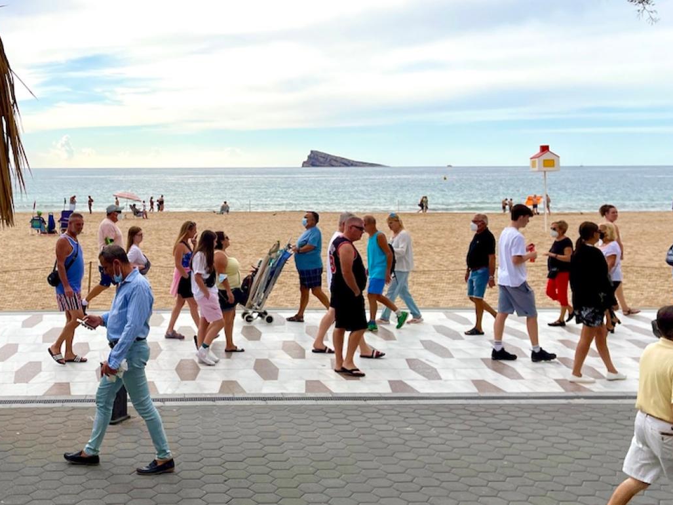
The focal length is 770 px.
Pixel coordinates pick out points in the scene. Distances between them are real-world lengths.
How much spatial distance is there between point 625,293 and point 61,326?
31.9 ft

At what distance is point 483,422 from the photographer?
677 cm

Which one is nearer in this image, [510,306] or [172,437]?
[172,437]

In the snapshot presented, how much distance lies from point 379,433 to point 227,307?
3.35 meters

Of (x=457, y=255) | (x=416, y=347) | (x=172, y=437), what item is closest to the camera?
(x=172, y=437)

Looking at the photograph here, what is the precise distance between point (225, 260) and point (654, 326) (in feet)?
18.5

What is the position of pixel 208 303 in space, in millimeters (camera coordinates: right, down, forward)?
(-1432, 570, 8675)

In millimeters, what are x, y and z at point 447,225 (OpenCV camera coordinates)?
(4899, -1203, 33860)

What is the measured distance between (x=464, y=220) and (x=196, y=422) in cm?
3121

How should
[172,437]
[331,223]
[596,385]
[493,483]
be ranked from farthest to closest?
[331,223] > [596,385] > [172,437] > [493,483]

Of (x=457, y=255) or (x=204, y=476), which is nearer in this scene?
(x=204, y=476)

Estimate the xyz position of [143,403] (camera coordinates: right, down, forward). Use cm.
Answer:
(-141, 111, 569)

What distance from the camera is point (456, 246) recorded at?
23.9m

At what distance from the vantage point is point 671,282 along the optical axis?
15400 millimetres

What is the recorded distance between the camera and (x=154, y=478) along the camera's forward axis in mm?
5541

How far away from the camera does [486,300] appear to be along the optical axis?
13376 millimetres

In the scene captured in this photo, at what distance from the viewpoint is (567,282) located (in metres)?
10.7

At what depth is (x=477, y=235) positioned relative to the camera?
10.0m

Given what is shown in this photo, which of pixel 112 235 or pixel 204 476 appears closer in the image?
pixel 204 476

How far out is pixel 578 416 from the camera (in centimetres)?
693

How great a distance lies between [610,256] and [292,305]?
16.9ft

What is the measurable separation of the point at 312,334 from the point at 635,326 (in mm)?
4581

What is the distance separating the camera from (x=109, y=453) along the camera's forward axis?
19.8ft
